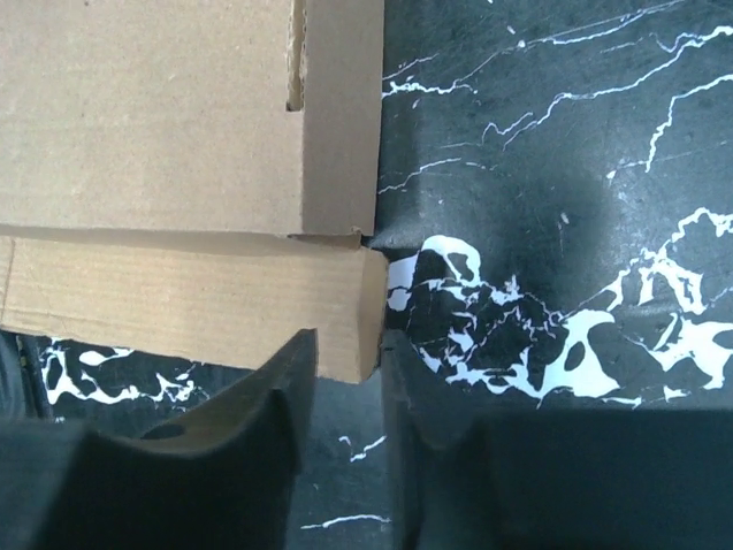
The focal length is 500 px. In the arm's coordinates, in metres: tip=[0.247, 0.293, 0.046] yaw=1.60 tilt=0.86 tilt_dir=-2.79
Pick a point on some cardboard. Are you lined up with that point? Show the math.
Cardboard: pixel (207, 307)
Where the gripper would land if lowered straight down: (374, 326)
Gap right in the image ~ -0.071 m
Gap up in the image ~ 0.003 m
Image right, in the arm's axes = (cos(yaw), sin(yaw)) = (cos(1.60), sin(1.60)) = (-0.029, 1.000)
Image up, in the arm's axes = (-sin(yaw), cos(yaw)) = (-1.000, -0.029)
Move = gap right * image right + gap up * image up = -0.071 * (-0.029, 1.000) + 0.003 * (-1.000, -0.029) = (-0.001, -0.071) m
Target = tip + move = (0.247, 0.293) + (-0.001, -0.071) = (0.246, 0.222) m
Distance to move = sqrt((-0.001)**2 + (-0.071)**2) = 0.071 m
Lined up (within 0.02 m)? 0.071 >= 0.02, so no
